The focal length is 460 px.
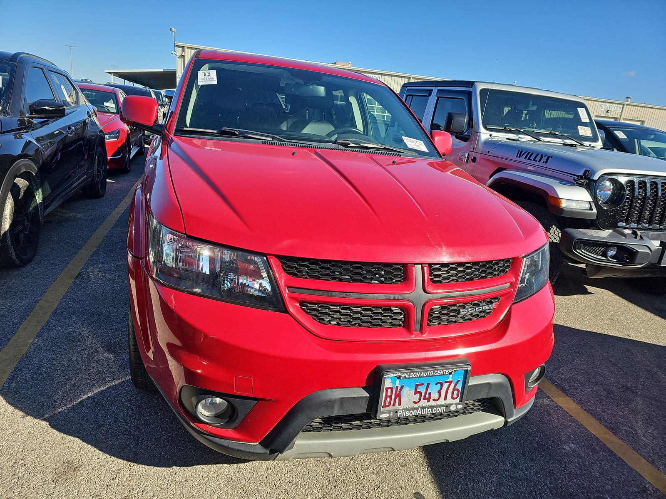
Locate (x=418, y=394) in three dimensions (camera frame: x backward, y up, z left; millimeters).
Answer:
(-1611, -511, -301)

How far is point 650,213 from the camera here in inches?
149

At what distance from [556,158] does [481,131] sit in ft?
3.90

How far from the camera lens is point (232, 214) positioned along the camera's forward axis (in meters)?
1.63

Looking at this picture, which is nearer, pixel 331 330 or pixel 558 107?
pixel 331 330

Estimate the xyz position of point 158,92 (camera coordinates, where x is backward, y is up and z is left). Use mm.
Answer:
(-19734, 6802, 7540)

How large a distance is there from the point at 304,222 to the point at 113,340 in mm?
1824

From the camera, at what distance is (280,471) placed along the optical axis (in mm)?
1957

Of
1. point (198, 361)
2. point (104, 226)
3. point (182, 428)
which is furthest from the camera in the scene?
point (104, 226)

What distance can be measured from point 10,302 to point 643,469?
3936 millimetres

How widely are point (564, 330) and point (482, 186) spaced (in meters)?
1.84

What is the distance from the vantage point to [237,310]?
1.53 m

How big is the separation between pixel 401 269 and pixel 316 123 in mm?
1582

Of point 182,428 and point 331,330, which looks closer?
point 331,330

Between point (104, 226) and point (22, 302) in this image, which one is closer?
point (22, 302)

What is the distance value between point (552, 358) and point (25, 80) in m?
4.91

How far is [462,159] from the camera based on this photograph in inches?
210

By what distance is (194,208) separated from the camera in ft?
5.42

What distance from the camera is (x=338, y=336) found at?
155cm

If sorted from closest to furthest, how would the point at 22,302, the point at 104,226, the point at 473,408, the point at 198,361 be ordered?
the point at 198,361 → the point at 473,408 → the point at 22,302 → the point at 104,226

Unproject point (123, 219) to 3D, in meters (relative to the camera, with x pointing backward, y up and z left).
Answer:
(-5.45, 0.36, 2.51)

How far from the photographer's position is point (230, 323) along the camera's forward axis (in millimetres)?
1504

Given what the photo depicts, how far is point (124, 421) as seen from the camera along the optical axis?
2.14m
